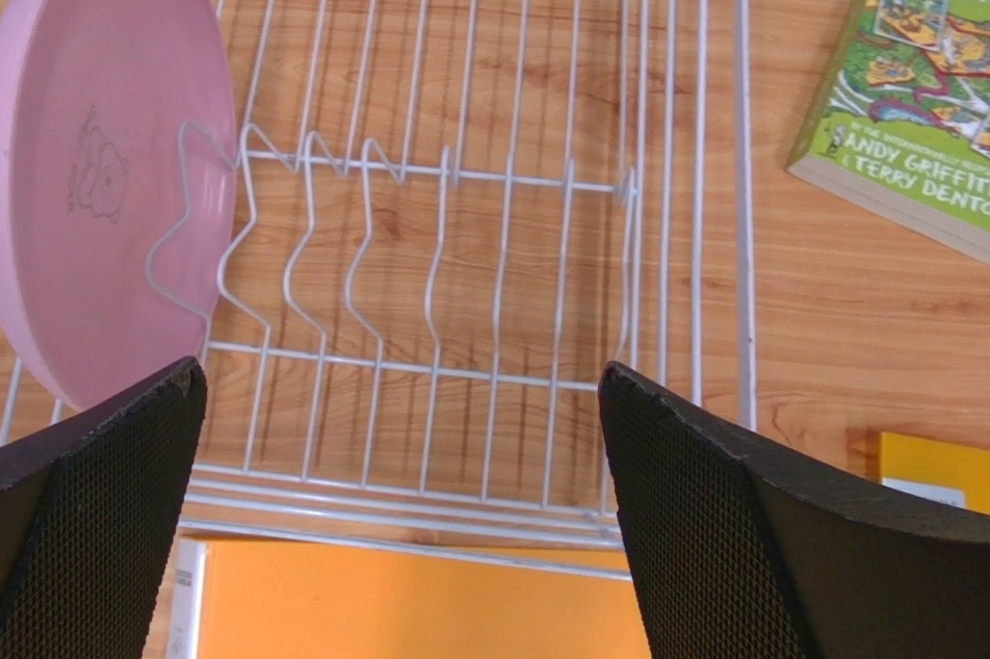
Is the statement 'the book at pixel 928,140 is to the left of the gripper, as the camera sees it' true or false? False.
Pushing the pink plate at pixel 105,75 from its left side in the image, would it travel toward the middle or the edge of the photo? The middle.
